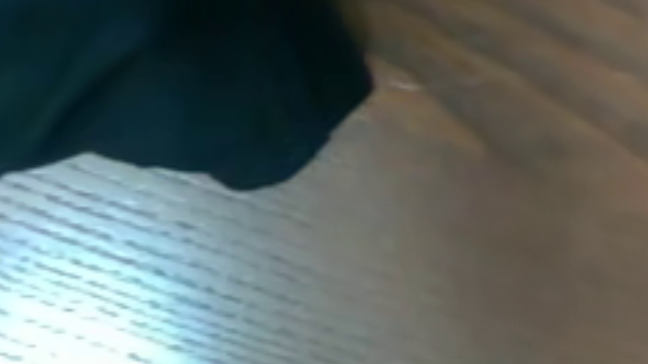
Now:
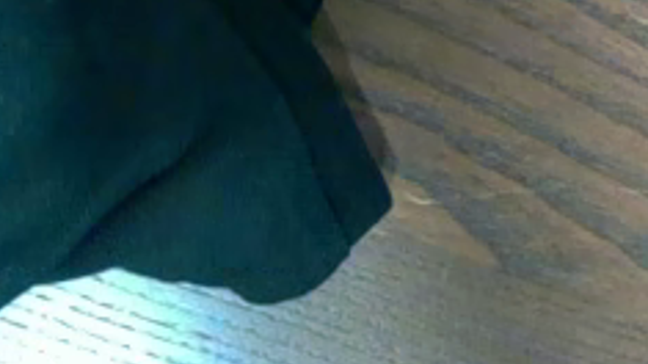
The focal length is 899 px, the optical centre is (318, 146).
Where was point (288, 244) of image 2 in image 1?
[263, 127]
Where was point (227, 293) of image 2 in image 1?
[206, 181]
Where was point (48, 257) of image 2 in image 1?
[20, 144]
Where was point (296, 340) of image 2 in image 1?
[279, 230]
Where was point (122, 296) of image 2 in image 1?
[100, 185]
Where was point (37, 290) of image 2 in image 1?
[11, 179]
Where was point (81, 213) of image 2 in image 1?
[52, 98]
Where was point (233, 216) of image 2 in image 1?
[208, 98]
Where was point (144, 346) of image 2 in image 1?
[124, 236]
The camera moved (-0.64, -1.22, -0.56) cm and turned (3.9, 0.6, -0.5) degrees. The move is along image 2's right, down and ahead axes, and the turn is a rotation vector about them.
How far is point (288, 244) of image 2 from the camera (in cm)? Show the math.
Match in image 1: (263, 127)
Lens distortion: small
With the camera's turn undone = (263, 127) rotated by (-3.9, -0.6, 0.5) degrees = (253, 188)
Parallax in y = 188 − 244 = -56 px
Pixels from centre = 188 − 146 = 42 px
Depth = (focal length × move down − pixels from centre × move ahead) ÷ parallax = (899 × (-1.22) − 42 × (-0.56)) ÷ (-56) = (-1096.78 − (-23.52)) ÷ (-56) = -1073.26 ÷ (-56) = 19.2 cm
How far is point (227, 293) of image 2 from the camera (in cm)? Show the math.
Match in image 1: (206, 181)
Lens distortion: small
With the camera's turn undone = (206, 181) rotated by (-3.9, -0.6, 0.5) degrees = (195, 242)
Parallax in y = 242 − 293 = -51 px
Pixels from centre = 242 − 146 = 96 px
Depth = (focal length × move down − pixels from centre × move ahead) ÷ parallax = (899 × (-1.22) − 96 × (-0.56)) ÷ (-51) = (-1096.78 − (-53.76)) ÷ (-51) = -1043.02 ÷ (-51) = 20.5 cm
